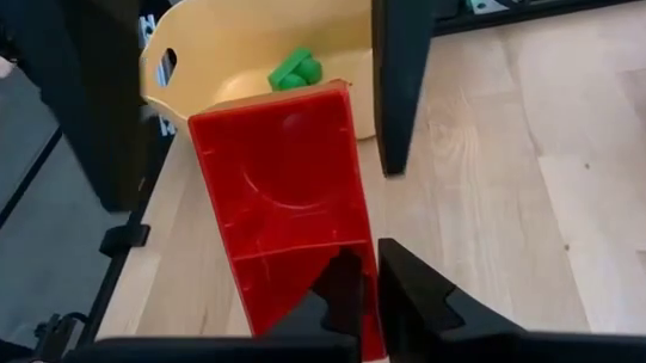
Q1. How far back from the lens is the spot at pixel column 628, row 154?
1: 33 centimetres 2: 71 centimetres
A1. 1: 33 centimetres

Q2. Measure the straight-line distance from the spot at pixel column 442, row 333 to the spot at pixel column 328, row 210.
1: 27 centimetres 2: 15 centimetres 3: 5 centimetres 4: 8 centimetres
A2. 3: 5 centimetres

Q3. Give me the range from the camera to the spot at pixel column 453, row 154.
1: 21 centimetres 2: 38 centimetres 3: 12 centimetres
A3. 2: 38 centimetres

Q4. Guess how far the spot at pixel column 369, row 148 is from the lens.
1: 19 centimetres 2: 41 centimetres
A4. 2: 41 centimetres

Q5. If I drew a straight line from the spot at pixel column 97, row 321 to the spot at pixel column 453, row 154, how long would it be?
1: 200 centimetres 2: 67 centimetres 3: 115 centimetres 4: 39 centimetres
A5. 4: 39 centimetres

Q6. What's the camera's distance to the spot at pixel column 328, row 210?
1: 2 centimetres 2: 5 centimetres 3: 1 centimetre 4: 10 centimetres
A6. 4: 10 centimetres

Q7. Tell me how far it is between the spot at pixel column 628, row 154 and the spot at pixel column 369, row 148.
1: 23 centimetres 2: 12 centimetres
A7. 1: 23 centimetres

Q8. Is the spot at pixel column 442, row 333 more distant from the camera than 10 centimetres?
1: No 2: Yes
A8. 1: No

